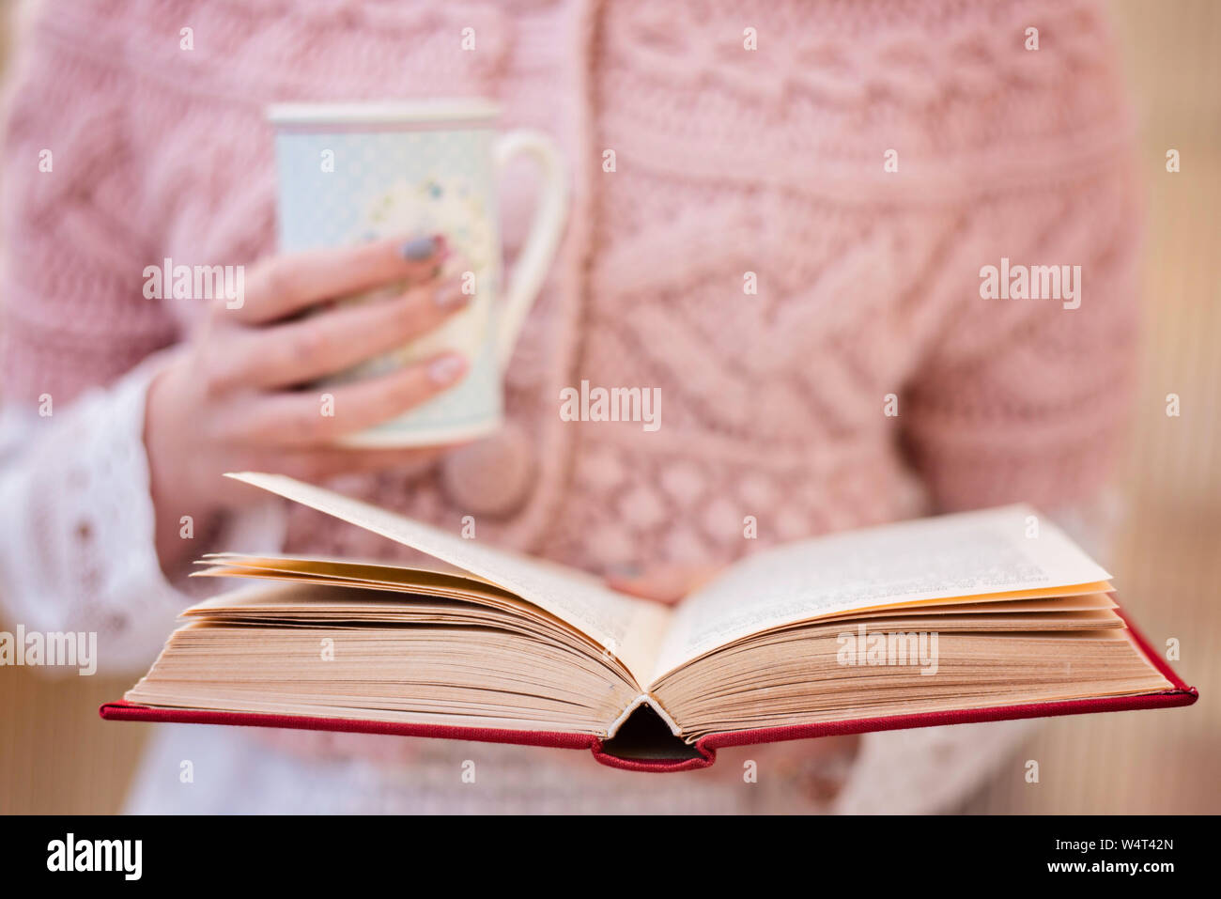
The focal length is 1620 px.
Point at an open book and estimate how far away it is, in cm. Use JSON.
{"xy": [658, 656], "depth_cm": 46.4}
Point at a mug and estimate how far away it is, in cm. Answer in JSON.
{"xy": [414, 202], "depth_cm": 48.8}
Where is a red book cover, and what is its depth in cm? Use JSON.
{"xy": [688, 755], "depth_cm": 43.9}
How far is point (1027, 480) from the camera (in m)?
0.673
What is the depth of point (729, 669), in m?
0.437
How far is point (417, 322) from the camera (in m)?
0.493
